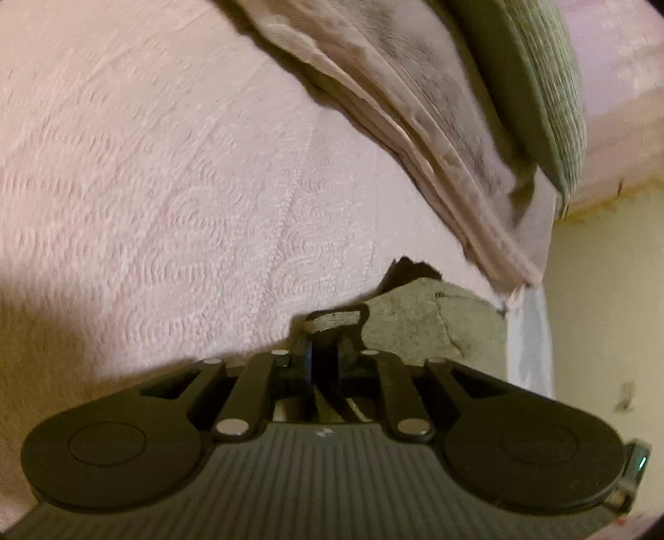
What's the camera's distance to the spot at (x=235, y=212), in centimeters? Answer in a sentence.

It's 14.9cm away.

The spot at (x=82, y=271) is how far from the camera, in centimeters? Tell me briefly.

Maybe 8.8cm.

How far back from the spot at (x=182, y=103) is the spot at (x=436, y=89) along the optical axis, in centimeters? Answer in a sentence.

It's 9.9cm farther away.

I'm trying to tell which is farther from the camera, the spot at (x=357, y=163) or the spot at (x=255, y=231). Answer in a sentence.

The spot at (x=357, y=163) is further away.

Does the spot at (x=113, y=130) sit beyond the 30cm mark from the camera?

no

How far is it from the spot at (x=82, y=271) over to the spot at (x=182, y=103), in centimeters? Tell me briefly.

Looks like 10.6cm.

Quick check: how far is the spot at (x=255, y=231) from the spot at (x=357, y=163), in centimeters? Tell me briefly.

Roughly 13.2cm.

